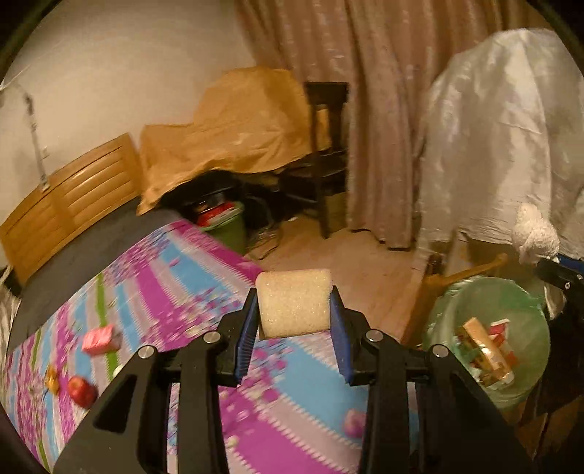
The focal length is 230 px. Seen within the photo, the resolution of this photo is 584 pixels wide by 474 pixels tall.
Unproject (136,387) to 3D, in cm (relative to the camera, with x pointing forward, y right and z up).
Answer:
(4.3, -4.7, -4.4)

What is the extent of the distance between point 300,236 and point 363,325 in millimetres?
1454

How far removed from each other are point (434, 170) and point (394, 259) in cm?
58.2

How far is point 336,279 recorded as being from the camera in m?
1.160

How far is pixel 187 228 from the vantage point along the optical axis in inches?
32.45

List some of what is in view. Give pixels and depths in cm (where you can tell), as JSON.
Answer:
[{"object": "small gold wrapper", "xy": [52, 379]}, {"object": "bin", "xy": [488, 338]}, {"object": "pink packet", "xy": [99, 338]}, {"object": "apple", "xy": [81, 391]}, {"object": "bed", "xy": [204, 277], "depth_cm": 51.0}, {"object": "sponge", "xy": [294, 305], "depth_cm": 10.3}]

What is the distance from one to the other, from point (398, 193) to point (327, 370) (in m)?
1.061

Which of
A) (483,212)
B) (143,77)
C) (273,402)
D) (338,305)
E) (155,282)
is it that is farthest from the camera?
(143,77)

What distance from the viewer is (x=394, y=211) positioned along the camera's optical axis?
3.772 feet

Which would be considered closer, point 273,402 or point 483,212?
point 273,402

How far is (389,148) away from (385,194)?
257 mm

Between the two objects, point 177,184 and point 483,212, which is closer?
point 483,212

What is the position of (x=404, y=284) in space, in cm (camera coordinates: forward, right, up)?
(102.9, 56.7, -22.2)

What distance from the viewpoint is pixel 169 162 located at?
1.161 m

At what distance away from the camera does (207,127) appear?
4.519 ft

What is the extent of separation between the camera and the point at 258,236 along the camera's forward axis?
152.0cm

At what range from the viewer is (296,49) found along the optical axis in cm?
120.1

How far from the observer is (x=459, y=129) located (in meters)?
0.566
